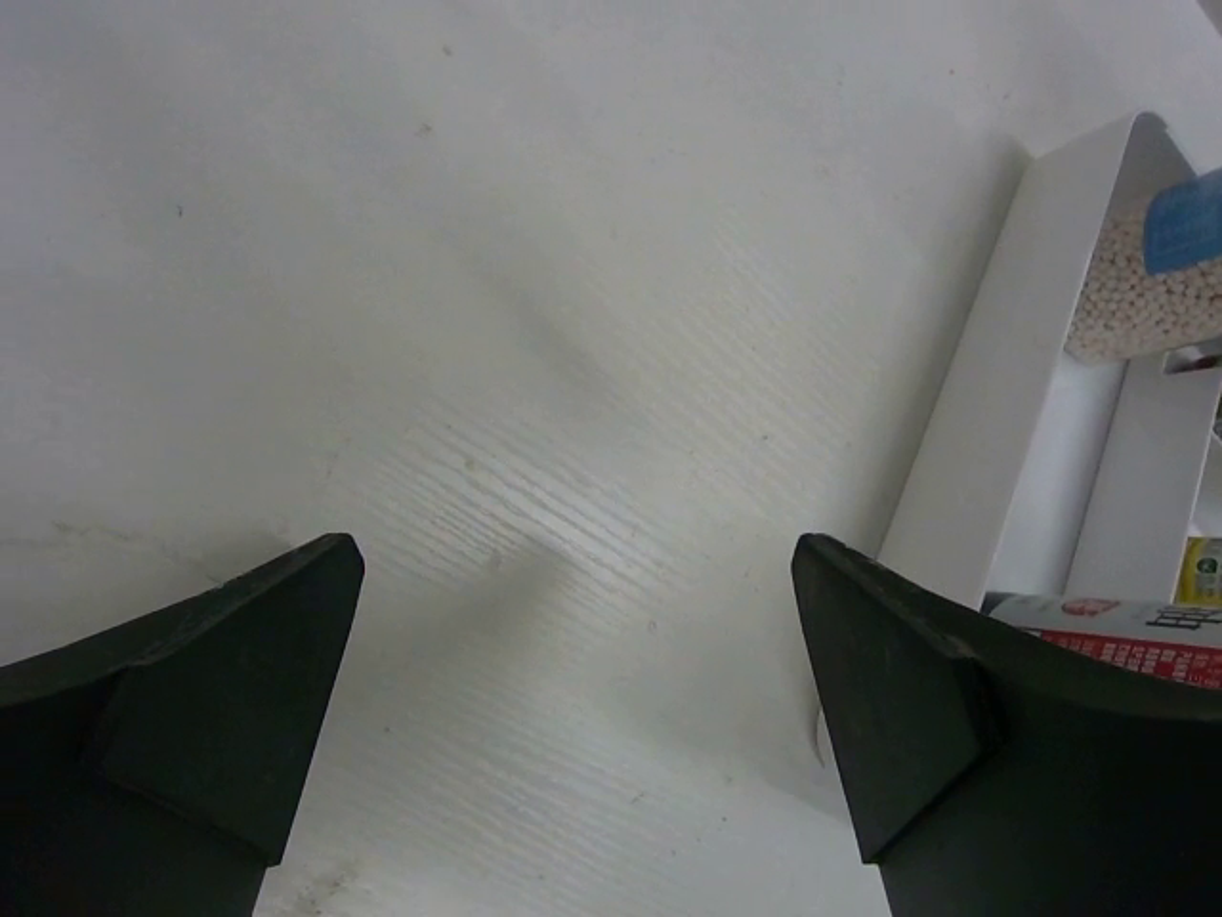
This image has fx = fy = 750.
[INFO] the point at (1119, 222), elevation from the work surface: 0.033 m
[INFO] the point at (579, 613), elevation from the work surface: 0.000 m
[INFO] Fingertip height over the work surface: 0.045 m
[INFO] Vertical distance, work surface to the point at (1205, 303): 0.054 m
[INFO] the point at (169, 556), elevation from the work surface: 0.000 m
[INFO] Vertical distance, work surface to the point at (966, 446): 0.022 m
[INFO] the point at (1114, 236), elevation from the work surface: 0.032 m
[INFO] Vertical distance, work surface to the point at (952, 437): 0.016 m
